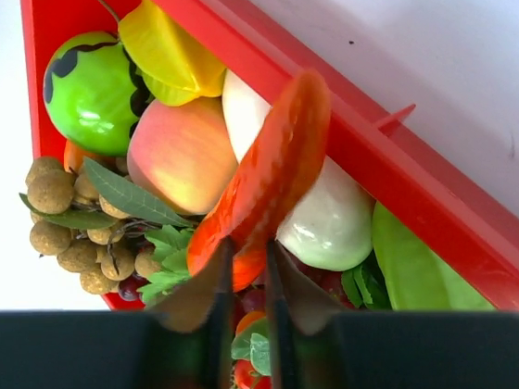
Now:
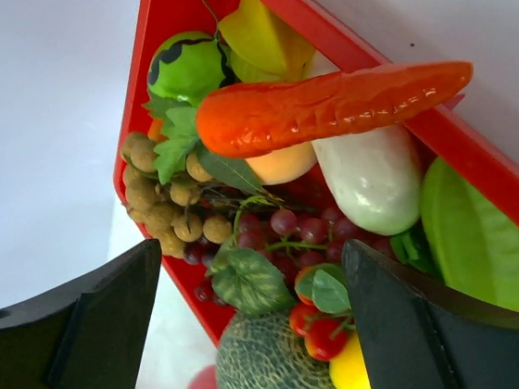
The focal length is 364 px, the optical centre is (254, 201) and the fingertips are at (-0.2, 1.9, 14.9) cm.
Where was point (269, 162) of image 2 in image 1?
[192, 192]
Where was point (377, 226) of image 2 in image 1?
[325, 262]
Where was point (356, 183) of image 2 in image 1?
[296, 221]
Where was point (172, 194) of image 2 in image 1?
[90, 233]
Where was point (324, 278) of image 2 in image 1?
[259, 340]
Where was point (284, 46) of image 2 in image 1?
[192, 56]
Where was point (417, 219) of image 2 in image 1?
[369, 254]
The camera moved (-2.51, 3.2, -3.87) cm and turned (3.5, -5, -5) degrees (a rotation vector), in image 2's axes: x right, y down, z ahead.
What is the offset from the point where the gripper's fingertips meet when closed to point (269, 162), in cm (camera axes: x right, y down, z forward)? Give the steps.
Same point in image 1: (192, 192)
Lens distortion: small
Without the rotation = (192, 192) rotated by (-3.5, 5, 5) degrees = (224, 210)
Parallax in y = 210 - 162 = 48 px
Pixels from centre = 210 - 201 = 9 px
Depth = (focal length * move down - pixels from centre * move ahead) / parallax = (364 * 3.2 - 9 * (-3.87)) / 48 = (1164.8 - (-34.83)) / 48 = 1199.63 / 48 = 25.0 cm
Right of the camera = (x - centre x) * depth / focal length = (269 - 254) * 25.0 / 364 = 1.0 cm
Down from the camera = (y - centre y) * depth / focal length = (162 - 201) * 25.0 / 364 = -2.7 cm
Offset = (right, down, depth) - fingertips = (1.0, -2.7, 25.0) - (-0.2, 1.9, 14.9) = (1.2, -4.6, 10.1) cm
Is that point where the fingertips would close? no
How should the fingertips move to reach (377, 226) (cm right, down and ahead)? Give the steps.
Same point in image 1: (325, 262)
Lens distortion: small
Without the rotation = (325, 262) rotated by (-3.5, 5, 5) degrees = (353, 294)
Parallax in y = 294 - 226 = 68 px
Pixels from centre = 294 - 201 = 93 px
Depth = (focal length * move down - pixels from centre * move ahead) / parallax = (364 * 3.2 - 93 * (-3.87)) / 68 = (1164.8 - (-359.91)) / 68 = 1524.71 / 68 = 22.4 cm
Right of the camera = (x - centre x) * depth / focal length = (377 - 254) * 22.4 / 364 = 7.6 cm
Down from the camera = (y - centre y) * depth / focal length = (226 - 201) * 22.4 / 364 = 1.5 cm
Offset = (right, down, depth) - fingertips = (7.6, 1.5, 22.4) - (-0.2, 1.9, 14.9) = (7.8, -0.4, 7.5) cm
Is that point where the fingertips would close? no
